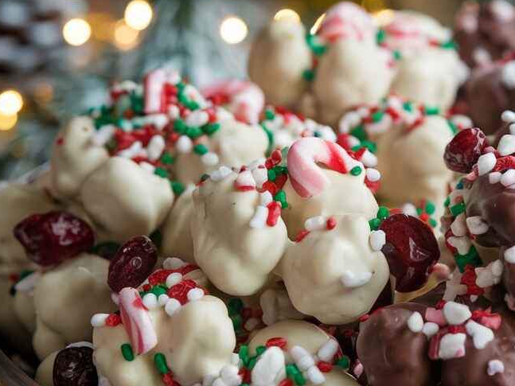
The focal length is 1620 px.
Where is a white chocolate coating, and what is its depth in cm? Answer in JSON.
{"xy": [234, 237], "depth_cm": 27.1}
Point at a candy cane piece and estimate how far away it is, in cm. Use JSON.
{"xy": [310, 161], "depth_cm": 27.9}
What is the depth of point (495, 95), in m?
0.329
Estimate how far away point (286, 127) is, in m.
0.318
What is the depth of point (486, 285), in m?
0.263
